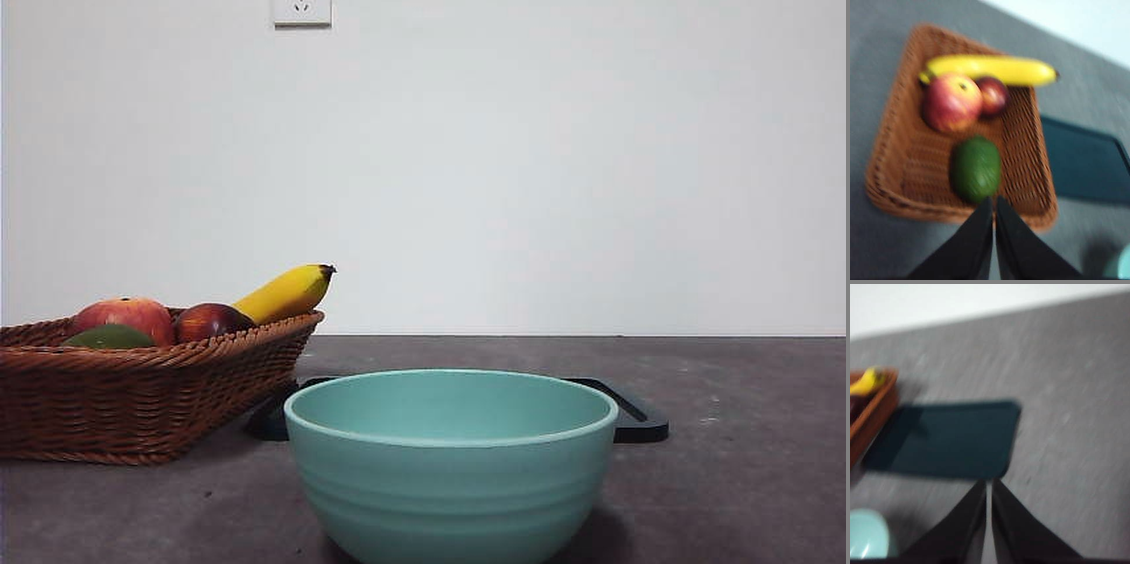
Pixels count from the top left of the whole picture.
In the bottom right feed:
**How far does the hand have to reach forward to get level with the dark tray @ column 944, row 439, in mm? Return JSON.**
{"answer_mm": 299}

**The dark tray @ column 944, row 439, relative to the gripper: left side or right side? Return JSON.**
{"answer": "left"}

